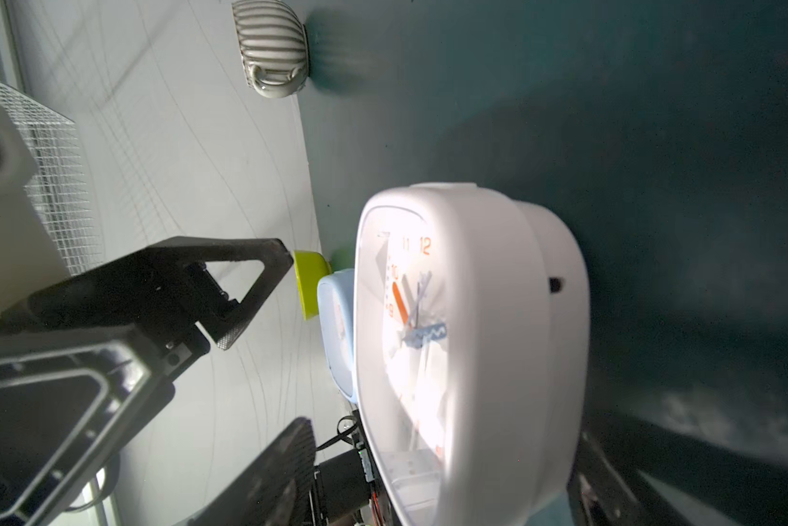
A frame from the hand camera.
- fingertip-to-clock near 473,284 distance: 5.4 cm
